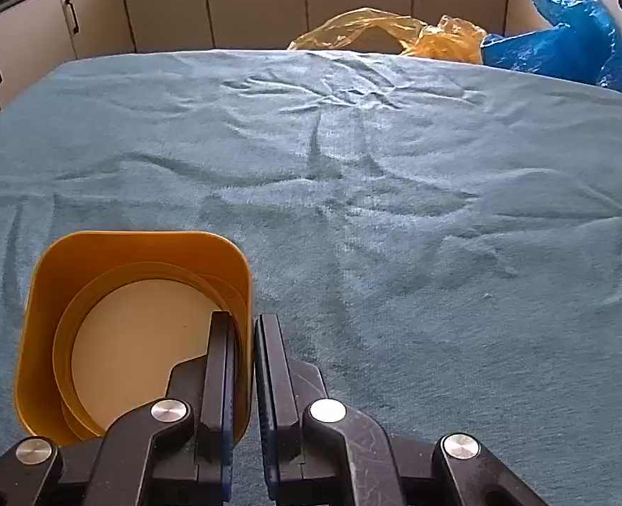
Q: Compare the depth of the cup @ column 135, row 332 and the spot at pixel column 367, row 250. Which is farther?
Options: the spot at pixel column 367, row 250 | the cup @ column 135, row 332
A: the spot at pixel column 367, row 250
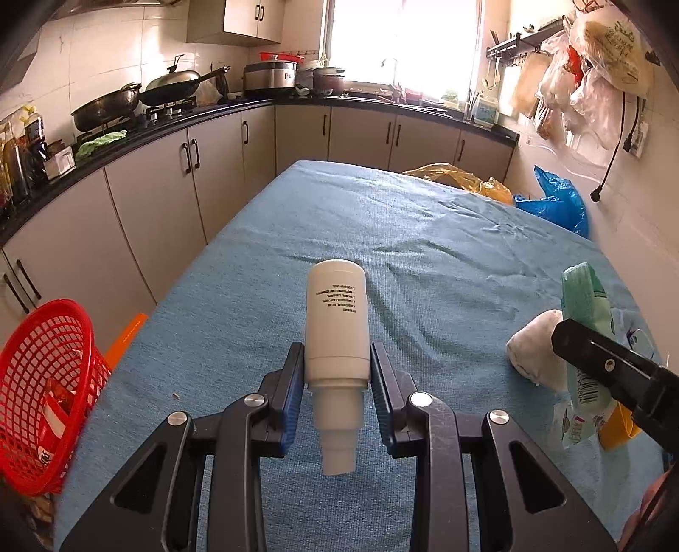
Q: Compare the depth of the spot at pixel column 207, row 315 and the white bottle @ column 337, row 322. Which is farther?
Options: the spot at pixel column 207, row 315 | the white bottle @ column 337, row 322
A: the spot at pixel column 207, row 315
